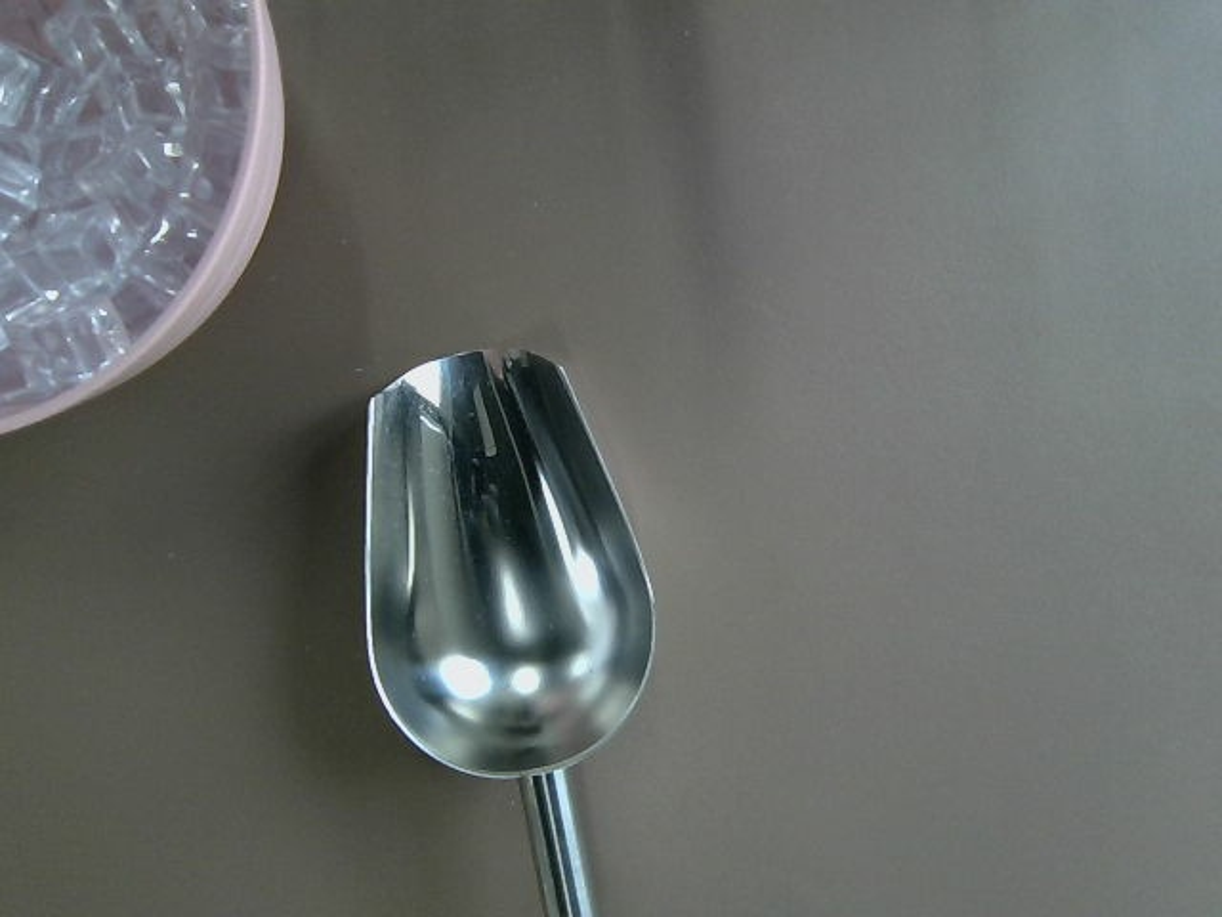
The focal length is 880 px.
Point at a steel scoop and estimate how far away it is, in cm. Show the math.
Pixel: (506, 587)
Opposite edges: (369, 634), (652, 634)
Size in pixels = 652 - 369 = 283 px
Actual size ≈ 9.8 cm
Distance = focal length * actual size / size in pixels = 880 * 9.8 / 283 = 30.5 cm
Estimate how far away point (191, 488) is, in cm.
33.3
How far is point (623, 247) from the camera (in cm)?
33.4
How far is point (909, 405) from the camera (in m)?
0.342
